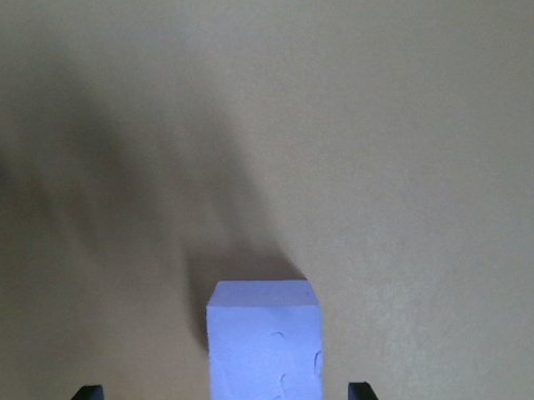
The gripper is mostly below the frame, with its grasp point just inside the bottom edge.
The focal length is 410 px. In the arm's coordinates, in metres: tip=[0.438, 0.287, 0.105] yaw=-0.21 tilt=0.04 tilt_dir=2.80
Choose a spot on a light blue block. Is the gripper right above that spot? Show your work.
Light blue block: at (263, 322)
Where the gripper would land: (236, 344)
Error right in the picture: about 0.014 m
Error up in the picture: about 0.011 m
Picture right, in the arm's axes = (cos(yaw), sin(yaw)) = (cos(-0.21), sin(-0.21)) = (0.978, -0.208)
Picture up, in the arm's axes = (-sin(yaw), cos(yaw)) = (0.208, 0.978)
Move = error right * picture right + error up * picture up = 0.014 * (0.978, -0.208) + 0.011 * (0.208, 0.978) = (0.016, 0.008) m
Target = tip + move = (0.438, 0.287) + (0.016, 0.008) = (0.454, 0.295) m
Length of the move = sqrt(0.016^2 + 0.008^2) = 0.018 m
Lined up (within 0.02 m)? 0.018 < 0.02, so yes
